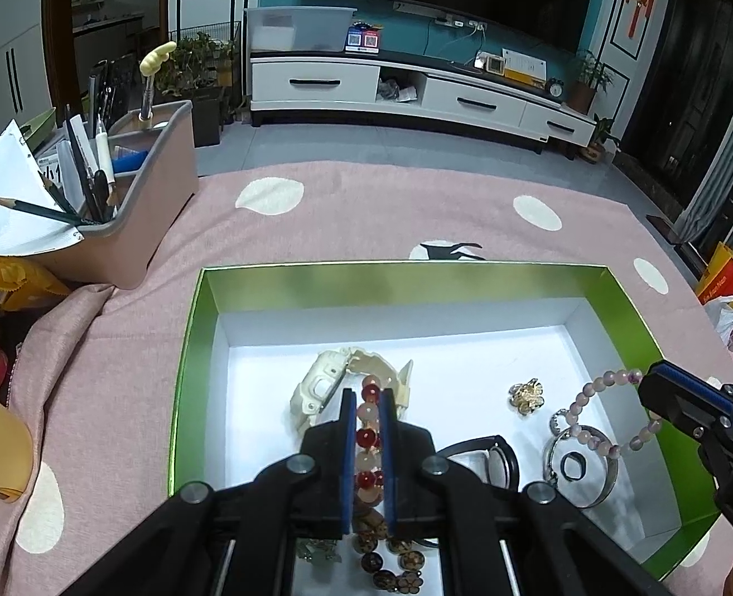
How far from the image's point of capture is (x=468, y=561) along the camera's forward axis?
4.7 centimetres

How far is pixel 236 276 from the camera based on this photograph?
0.547 feet

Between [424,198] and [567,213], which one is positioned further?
[567,213]

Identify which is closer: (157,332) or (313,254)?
(157,332)

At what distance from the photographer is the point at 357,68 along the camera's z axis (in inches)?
52.71

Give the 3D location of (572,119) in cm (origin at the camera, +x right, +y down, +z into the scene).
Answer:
(125.2, -110.0, 160.5)

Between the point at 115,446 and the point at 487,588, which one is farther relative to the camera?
the point at 115,446

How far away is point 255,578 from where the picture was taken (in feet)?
0.139

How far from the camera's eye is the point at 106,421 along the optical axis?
0.531 feet

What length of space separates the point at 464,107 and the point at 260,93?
102.2cm

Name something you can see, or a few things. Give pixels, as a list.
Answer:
- red bracelet [369, 437]

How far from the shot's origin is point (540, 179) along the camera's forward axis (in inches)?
60.73

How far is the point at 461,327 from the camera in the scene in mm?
233

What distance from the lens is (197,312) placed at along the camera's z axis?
146mm

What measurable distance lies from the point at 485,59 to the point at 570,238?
1.808m

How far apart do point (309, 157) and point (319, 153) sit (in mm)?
58

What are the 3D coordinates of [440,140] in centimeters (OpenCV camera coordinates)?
(38.6, -82.0, 162.6)

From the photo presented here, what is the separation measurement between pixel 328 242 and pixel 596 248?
0.337 m
